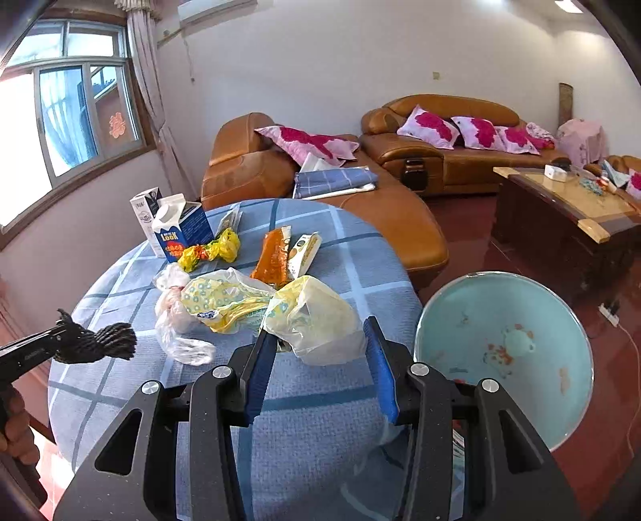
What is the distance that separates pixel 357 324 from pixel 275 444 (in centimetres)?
10.9

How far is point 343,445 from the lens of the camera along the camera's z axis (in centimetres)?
13.0

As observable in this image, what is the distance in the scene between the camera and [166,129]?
187.9cm

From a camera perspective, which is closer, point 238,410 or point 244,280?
point 238,410

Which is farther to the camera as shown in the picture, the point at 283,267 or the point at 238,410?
the point at 283,267

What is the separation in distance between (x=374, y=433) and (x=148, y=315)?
12.33 inches

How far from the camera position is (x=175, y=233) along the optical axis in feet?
1.139

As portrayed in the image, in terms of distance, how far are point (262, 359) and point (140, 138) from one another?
263.5cm

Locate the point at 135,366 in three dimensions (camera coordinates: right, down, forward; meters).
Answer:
(-0.210, 0.119, 0.210)

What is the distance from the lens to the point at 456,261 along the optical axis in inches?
46.54

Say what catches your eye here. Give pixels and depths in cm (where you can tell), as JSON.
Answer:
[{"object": "pale yellow plastic bag", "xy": [320, 316], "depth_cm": 10.3}, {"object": "yellow printed bag", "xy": [224, 300], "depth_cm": 16.0}, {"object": "light blue basin", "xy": [505, 352], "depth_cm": 27.5}, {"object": "wooden coffee table", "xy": [560, 216]}]

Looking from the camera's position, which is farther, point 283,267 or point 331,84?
point 331,84

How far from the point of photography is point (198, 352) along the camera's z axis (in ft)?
0.675

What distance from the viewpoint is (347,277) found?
10.56 inches

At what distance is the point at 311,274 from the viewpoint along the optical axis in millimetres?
287

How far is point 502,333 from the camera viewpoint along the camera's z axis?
272 millimetres

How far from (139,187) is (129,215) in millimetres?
299

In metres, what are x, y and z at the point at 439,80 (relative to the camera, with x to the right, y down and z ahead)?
(1.336, -1.999, 1.911)
